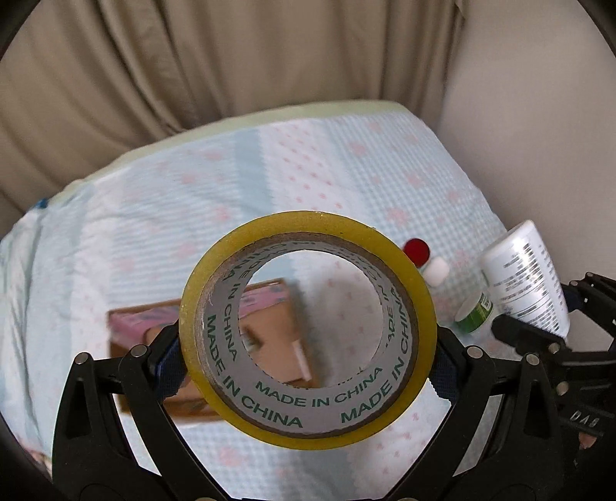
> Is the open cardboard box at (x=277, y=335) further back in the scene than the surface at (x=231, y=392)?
yes
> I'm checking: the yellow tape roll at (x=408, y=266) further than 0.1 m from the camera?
no
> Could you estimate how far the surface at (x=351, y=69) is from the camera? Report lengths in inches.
Close to 23.3 in.
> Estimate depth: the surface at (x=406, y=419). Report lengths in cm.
It's roughly 27.8 cm from the lens.
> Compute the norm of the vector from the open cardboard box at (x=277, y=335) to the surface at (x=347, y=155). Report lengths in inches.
Somewhere around 17.8 in.
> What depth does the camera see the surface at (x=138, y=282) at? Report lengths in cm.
Roughly 40.8 cm.
